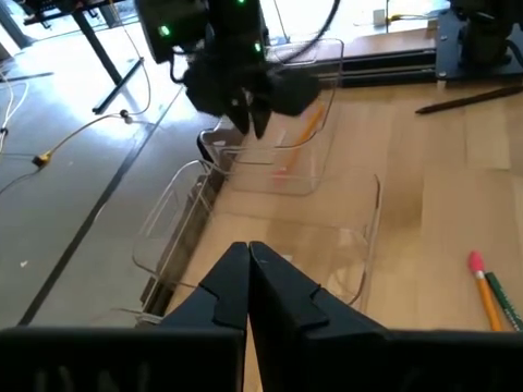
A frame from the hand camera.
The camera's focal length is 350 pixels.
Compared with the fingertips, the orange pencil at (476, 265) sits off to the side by 266 mm to the right.
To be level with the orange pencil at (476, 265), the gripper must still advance 230 mm.
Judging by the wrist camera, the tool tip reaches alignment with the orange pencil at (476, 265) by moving down.
